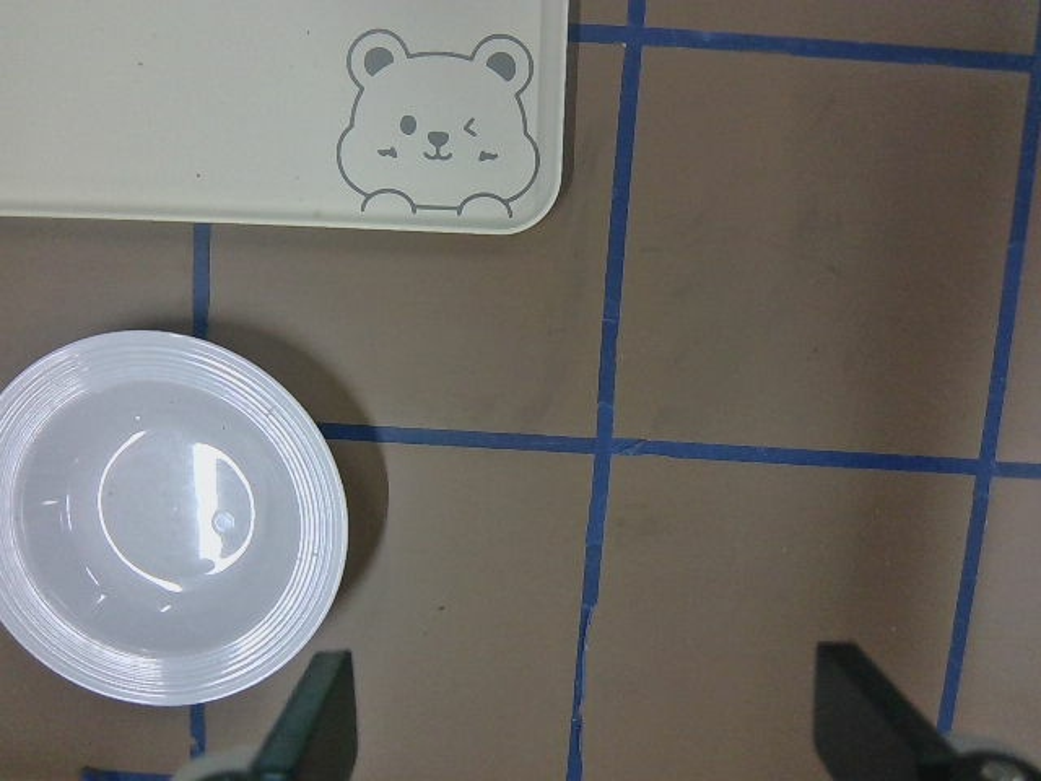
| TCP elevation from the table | 30.5 cm |
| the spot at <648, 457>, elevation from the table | 0.0 cm |
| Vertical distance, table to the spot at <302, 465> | 2.8 cm |
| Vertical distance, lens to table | 45.5 cm |
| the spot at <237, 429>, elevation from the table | 1.7 cm |
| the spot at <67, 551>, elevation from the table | 1.6 cm |
